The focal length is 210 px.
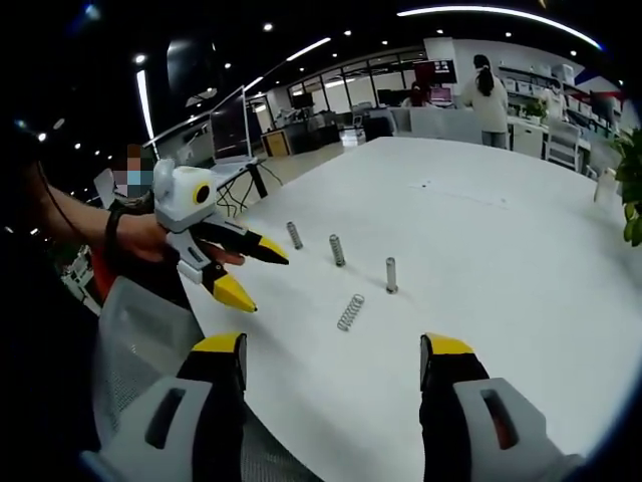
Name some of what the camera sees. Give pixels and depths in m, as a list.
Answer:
- loose spring [348,312]: 0.277 m
- bare pin [392,274]: 0.263 m

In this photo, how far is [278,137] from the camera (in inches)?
181.68

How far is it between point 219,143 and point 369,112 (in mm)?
4717

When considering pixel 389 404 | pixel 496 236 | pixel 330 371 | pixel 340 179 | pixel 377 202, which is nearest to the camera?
pixel 389 404

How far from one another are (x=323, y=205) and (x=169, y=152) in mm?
6068

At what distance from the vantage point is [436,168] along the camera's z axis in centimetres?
59.2

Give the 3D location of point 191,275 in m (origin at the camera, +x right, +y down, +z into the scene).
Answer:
(-0.145, 0.032, 0.188)

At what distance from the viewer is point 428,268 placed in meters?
0.30

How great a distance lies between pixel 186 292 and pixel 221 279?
0.31 m

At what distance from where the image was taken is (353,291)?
30.4 cm

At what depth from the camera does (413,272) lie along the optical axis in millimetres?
301

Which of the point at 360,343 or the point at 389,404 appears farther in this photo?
the point at 360,343

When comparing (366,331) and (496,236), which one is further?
(496,236)

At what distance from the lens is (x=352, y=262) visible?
35.3 centimetres

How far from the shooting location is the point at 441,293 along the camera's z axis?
10.17 inches

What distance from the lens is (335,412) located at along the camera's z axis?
0.17 m

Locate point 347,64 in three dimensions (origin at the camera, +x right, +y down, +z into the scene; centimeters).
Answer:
(50.1, -497.2, 427.3)

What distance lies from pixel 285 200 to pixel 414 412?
0.63 m
